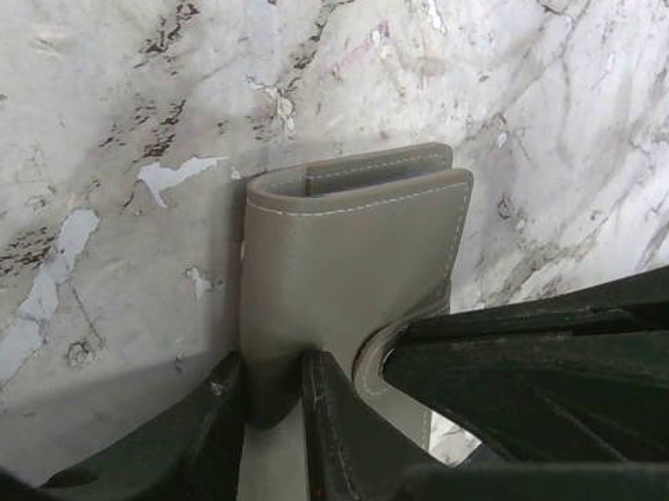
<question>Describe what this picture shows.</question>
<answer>Dark gripper fingers are at a folded grey-brown wallet-like item with pale stitching, over a worn, marbled white surface with peeling patches.</answer>
<question>Camera-to-spot at pixel x=619, y=356 range?</question>
<answer>12.9 centimetres</answer>
<question>What's the camera's distance to the spot at pixel x=204, y=247?</question>
<answer>13.1 centimetres</answer>
<question>The card holder at x=355, y=255 and the spot at pixel x=50, y=213: which is further from the camera?</question>
<answer>The card holder at x=355, y=255</answer>
<question>From where this photo was taken, how far away is the spot at pixel x=542, y=101?</question>
<answer>22.5 centimetres</answer>
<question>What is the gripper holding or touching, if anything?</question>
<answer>A folded grey-brown wallet or card holder</answer>
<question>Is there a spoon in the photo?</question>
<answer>No, there isn't one</answer>
